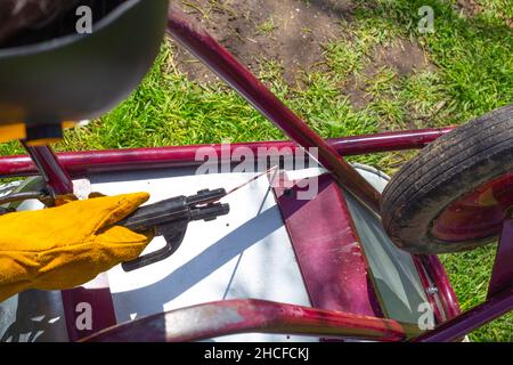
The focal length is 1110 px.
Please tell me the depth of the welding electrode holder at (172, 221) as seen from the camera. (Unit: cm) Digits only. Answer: 143.9
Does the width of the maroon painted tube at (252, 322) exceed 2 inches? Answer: No.
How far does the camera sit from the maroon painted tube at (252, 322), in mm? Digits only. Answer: 1229
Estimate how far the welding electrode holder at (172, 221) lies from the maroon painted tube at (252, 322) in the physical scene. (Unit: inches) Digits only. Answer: 10.1
